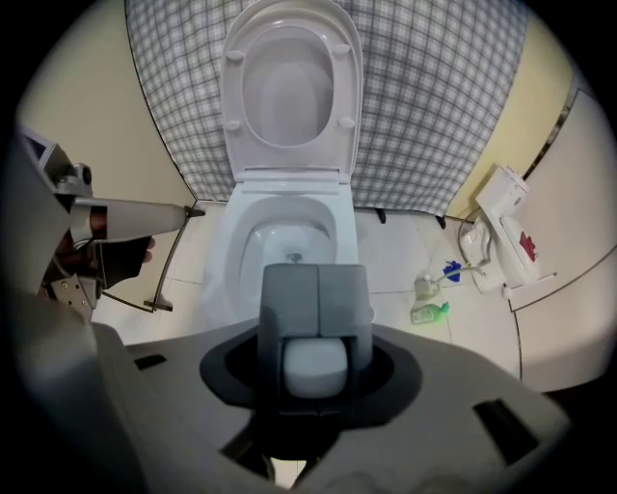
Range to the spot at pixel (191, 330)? 536 millimeters
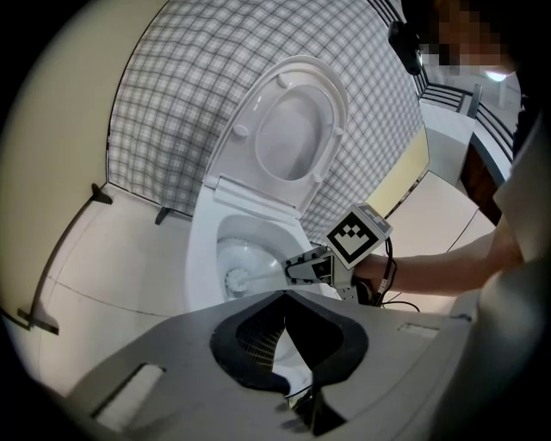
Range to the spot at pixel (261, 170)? 365 millimeters
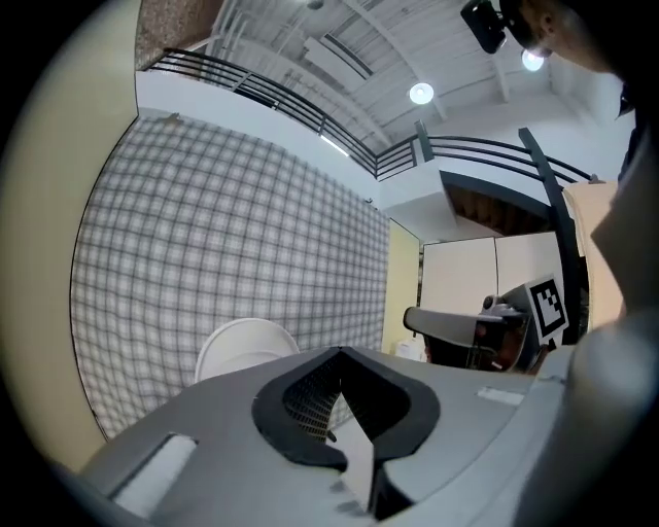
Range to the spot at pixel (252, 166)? 591 millimeters
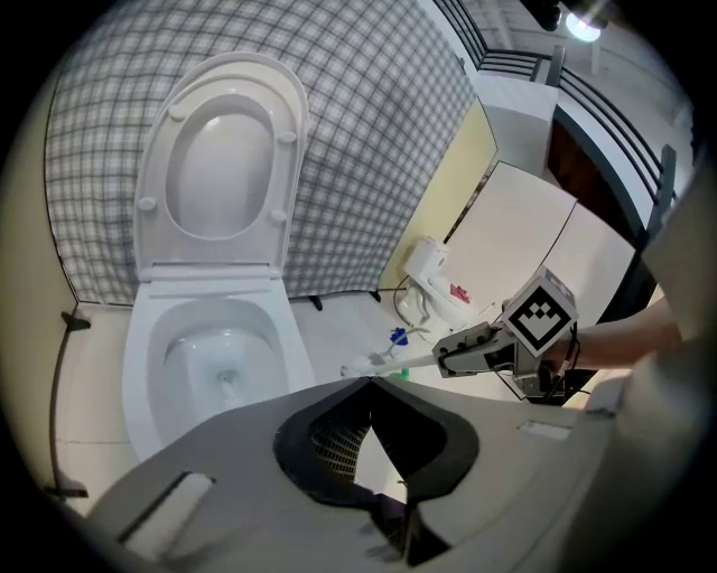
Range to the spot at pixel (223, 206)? 319 millimeters
